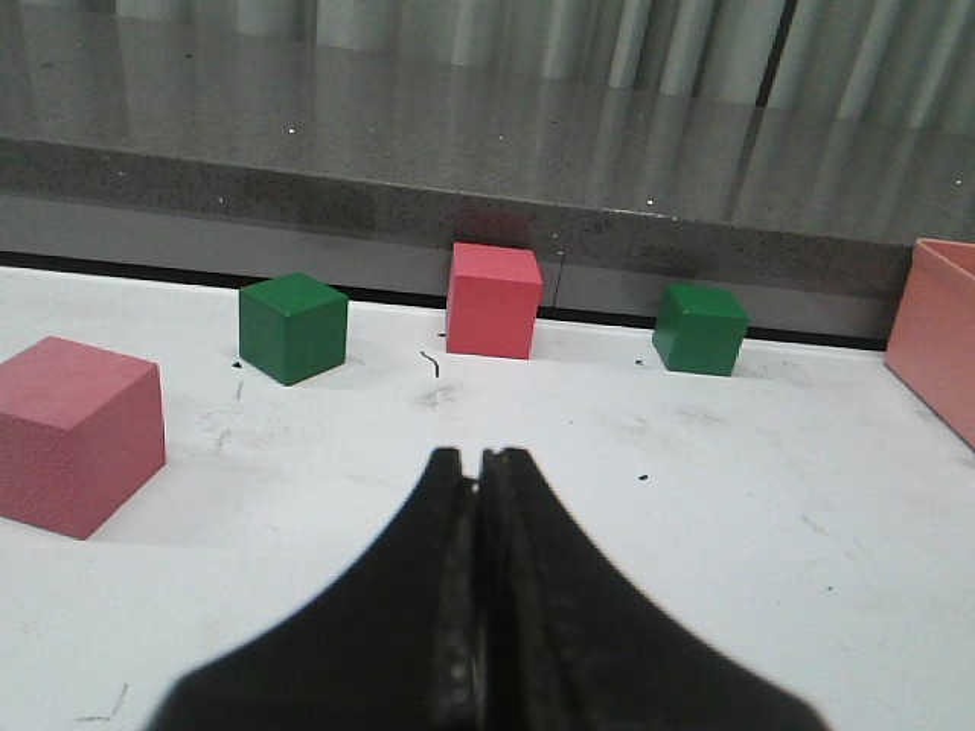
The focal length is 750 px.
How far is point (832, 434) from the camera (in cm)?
49.4
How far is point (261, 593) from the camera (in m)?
0.316
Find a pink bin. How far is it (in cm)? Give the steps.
Pixel: (933, 338)
Edges: (930, 239), (930, 405)
Apparent size = 405 - 239 = 166 px
Actual size ~ 12.5 cm
Depth = focal length * actual size / apparent size = 750 * 12.5 / 166 = 56.5 cm
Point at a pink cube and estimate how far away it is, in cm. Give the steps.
Pixel: (83, 445)
Edges: (82, 344), (82, 538)
Apparent size = 538 - 344 = 194 px
Actual size ~ 8.8 cm
Depth = focal length * actual size / apparent size = 750 * 8.8 / 194 = 34.0 cm
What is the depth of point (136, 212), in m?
0.542
